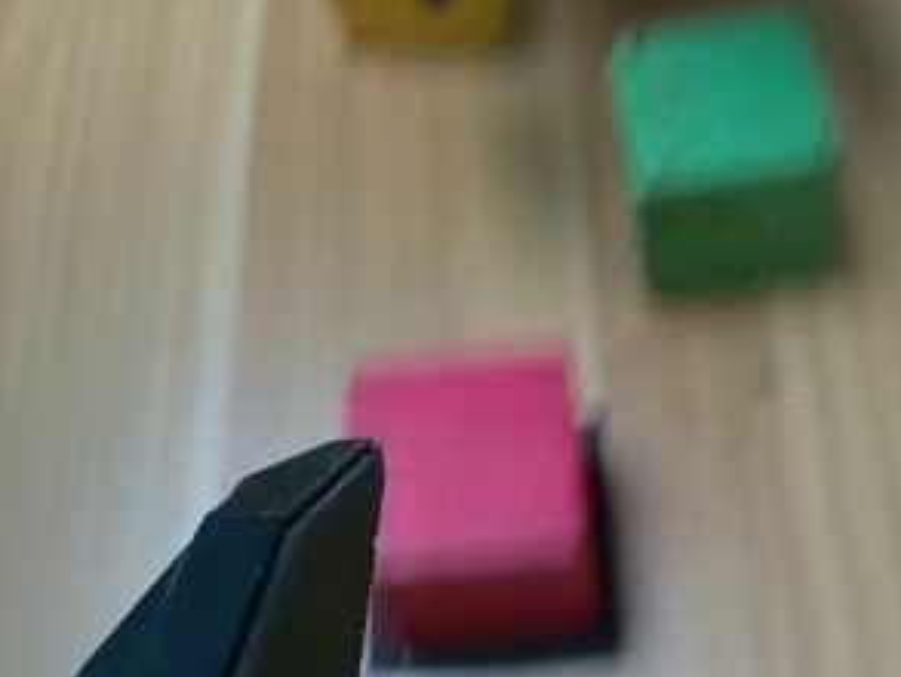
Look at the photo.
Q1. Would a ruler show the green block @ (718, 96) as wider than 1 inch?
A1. Yes

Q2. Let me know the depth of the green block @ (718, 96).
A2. Approximately 23.6 centimeters

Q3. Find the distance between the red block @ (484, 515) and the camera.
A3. Approximately 19.4 centimeters

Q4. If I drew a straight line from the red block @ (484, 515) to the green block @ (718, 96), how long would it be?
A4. Approximately 9.8 centimeters

